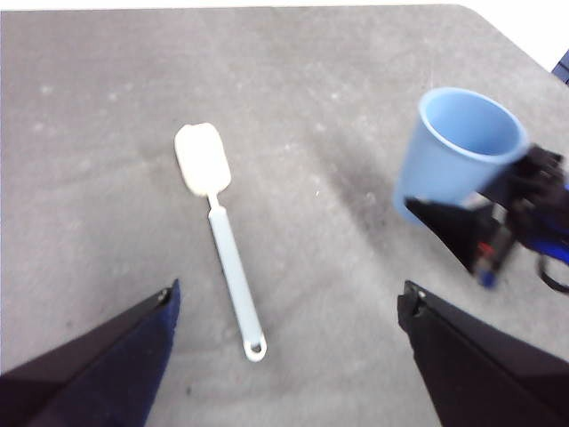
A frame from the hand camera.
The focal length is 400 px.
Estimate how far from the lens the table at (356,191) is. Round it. 21 inches
